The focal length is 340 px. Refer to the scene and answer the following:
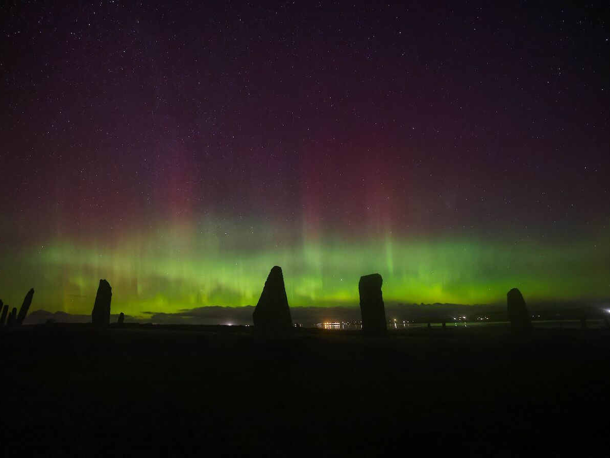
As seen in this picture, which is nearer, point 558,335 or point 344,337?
point 344,337

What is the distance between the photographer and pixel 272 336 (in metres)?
14.4

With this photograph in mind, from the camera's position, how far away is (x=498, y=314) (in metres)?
63.0

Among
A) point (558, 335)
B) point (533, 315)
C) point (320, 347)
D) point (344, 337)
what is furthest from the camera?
point (533, 315)

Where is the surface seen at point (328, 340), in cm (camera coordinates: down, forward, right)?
(440, 1329, 91)

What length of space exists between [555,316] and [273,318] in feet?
129

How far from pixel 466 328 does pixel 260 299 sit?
17.6 m

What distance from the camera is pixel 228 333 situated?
17199 millimetres

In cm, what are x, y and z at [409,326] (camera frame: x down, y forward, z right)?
(1588, 5499, 1681)

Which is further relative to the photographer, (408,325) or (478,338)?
(408,325)

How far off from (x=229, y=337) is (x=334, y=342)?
4.34 m

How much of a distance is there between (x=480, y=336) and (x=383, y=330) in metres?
5.25

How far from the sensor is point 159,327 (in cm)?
2358

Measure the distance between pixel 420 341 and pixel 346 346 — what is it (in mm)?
3767

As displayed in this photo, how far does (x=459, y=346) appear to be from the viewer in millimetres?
12883

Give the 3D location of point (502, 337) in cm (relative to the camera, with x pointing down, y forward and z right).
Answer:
(556, 1745, 1005)

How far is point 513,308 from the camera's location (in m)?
24.1

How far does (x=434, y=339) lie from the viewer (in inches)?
612

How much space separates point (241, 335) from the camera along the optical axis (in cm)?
1475

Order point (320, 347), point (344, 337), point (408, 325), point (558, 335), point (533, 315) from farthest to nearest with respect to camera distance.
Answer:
point (408, 325) > point (533, 315) > point (558, 335) > point (344, 337) > point (320, 347)

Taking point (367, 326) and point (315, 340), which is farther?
point (367, 326)

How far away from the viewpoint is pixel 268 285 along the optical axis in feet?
67.1

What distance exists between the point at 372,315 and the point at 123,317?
4113 centimetres
